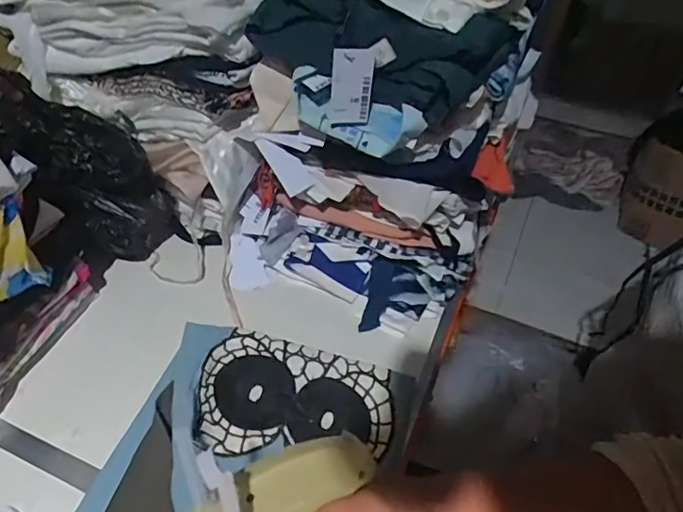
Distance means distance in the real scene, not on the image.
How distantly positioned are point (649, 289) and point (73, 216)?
828 millimetres

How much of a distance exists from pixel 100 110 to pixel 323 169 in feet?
0.982

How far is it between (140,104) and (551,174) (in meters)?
1.811

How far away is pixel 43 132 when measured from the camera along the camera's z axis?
0.571m

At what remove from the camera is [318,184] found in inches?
22.85

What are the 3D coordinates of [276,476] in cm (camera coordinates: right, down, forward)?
(-3.6, 12.2, 29.3)

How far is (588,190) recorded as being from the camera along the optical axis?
206.0 cm

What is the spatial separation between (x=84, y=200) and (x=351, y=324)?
0.331 meters

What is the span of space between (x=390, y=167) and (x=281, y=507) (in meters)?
0.346

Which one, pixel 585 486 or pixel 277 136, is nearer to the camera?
pixel 585 486

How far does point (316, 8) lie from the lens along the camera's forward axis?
507 millimetres

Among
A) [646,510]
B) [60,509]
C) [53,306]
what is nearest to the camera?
[646,510]

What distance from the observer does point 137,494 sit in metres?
0.444

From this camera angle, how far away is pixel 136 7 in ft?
1.804

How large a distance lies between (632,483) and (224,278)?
42.7cm

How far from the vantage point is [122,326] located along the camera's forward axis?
1.922 feet

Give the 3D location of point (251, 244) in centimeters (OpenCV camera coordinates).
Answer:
(-10.7, -1.4, 62.9)

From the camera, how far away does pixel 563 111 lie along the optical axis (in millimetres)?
2490

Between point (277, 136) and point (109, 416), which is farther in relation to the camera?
point (277, 136)

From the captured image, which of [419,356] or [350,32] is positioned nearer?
[350,32]

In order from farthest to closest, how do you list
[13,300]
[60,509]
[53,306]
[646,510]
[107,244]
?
[107,244], [53,306], [13,300], [60,509], [646,510]

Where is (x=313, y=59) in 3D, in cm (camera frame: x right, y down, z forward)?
(-2.7, -18.5, 50.3)

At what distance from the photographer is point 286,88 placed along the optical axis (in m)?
0.539
